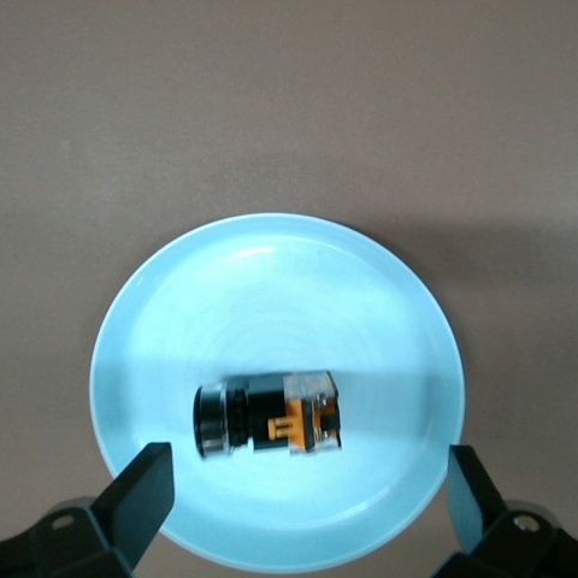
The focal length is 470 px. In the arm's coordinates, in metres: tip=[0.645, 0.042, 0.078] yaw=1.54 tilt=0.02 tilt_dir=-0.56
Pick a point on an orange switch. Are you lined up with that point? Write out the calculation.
Orange switch: pixel (270, 416)
Going straight down, the gripper lands at: (318, 417)
Offset right in the image ≈ -0.022 m
Offset up in the image ≈ 0.001 m
Image right, in the arm's axes = (cos(yaw), sin(yaw)) = (cos(1.54), sin(1.54)) = (0.031, 1.000)
Image up, in the arm's axes = (-sin(yaw), cos(yaw)) = (-1.000, 0.031)
Move = offset right × image right + offset up × image up = -0.022 × (0.031, 1.000) + 0.001 × (-1.000, 0.031) = (-0.002, -0.022) m
Goal = tip + move = (0.645, 0.042) + (-0.002, -0.022) = (0.643, 0.020) m
Length of the move = √((-0.002)² + (-0.022)²) = 0.022 m
Lined up (within 0.02 m)? 0.022 ≥ 0.02, so no
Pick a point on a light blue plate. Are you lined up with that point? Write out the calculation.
Light blue plate: pixel (121, 326)
Going straight down, the gripper lands at: (318, 417)
Offset right in the image ≈ -0.096 m
Offset up in the image ≈ 0.042 m
Image right, in the arm's axes = (cos(yaw), sin(yaw)) = (cos(1.54), sin(1.54)) = (0.031, 1.000)
Image up, in the arm's axes = (-sin(yaw), cos(yaw)) = (-1.000, 0.031)
Move = offset right × image right + offset up × image up = -0.096 × (0.031, 1.000) + 0.042 × (-1.000, 0.031) = (-0.045, -0.095) m
Goal = tip + move = (0.645, 0.042) + (-0.045, -0.095) = (0.600, -0.053) m
Length of the move = √((-0.045)² + (-0.095)²) = 0.105 m
Lined up (within 0.02 m)? 0.105 ≥ 0.02, so no
